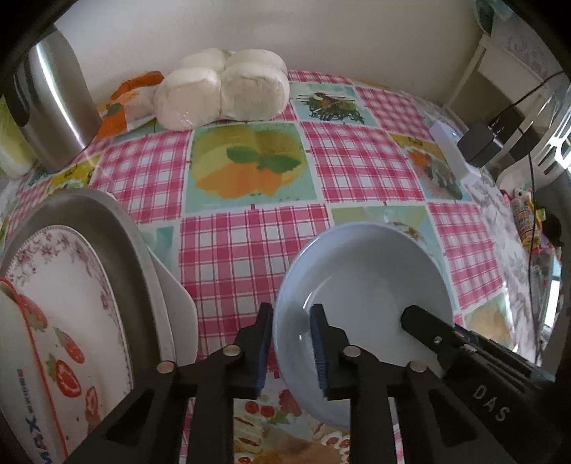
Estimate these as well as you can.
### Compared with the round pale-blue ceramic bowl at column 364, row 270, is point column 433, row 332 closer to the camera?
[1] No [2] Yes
2

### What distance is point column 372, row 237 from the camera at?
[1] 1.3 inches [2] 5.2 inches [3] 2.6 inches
2

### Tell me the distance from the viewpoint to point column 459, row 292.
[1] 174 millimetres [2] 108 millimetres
1

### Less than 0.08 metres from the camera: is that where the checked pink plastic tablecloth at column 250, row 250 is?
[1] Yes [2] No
2

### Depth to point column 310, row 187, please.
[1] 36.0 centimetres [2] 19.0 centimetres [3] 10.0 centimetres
2

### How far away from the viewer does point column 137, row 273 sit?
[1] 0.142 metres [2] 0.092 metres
2

